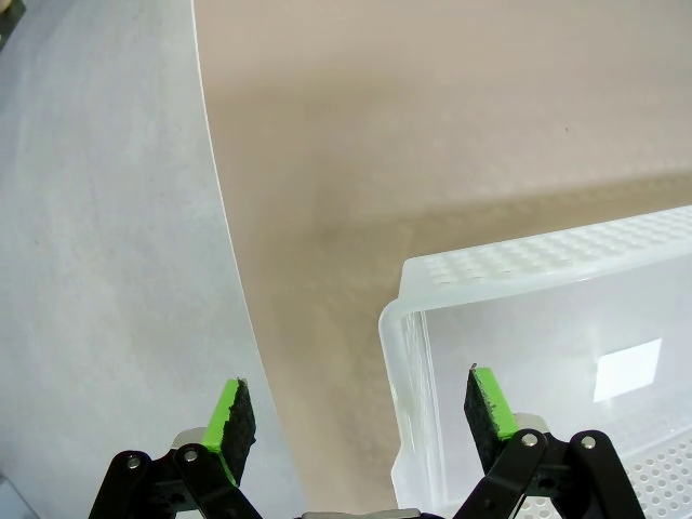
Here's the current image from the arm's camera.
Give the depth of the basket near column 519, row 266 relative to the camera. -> about 0.134 m
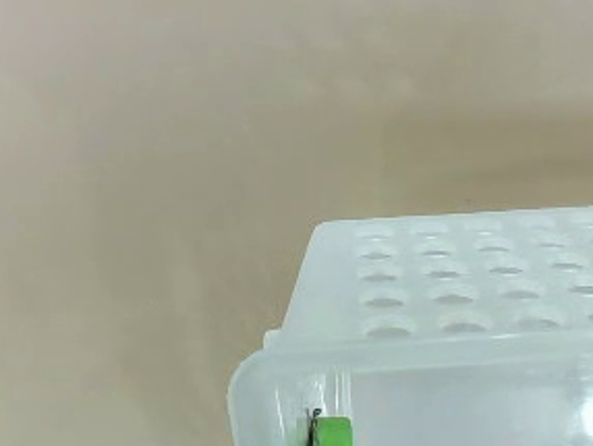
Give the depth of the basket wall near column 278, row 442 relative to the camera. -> about 0.111 m
